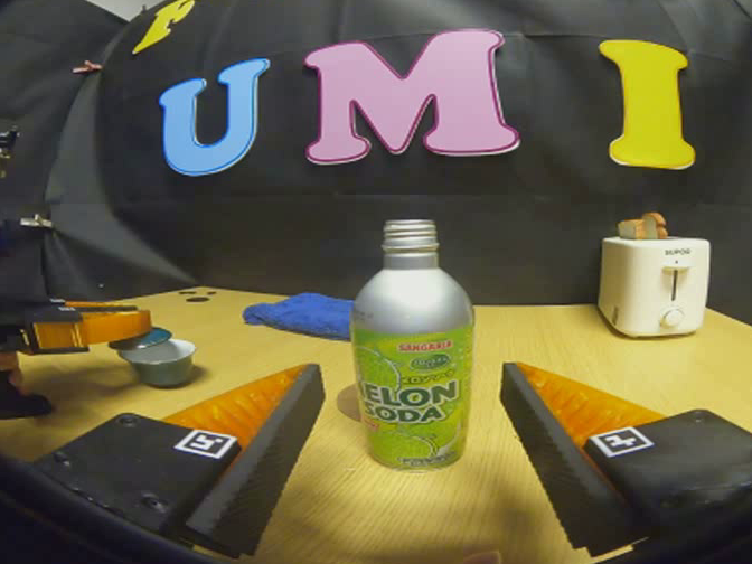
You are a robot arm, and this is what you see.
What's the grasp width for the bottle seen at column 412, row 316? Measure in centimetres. 6.4
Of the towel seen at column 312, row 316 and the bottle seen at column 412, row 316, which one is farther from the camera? towel
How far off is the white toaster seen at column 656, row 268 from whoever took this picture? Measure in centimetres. 33.9
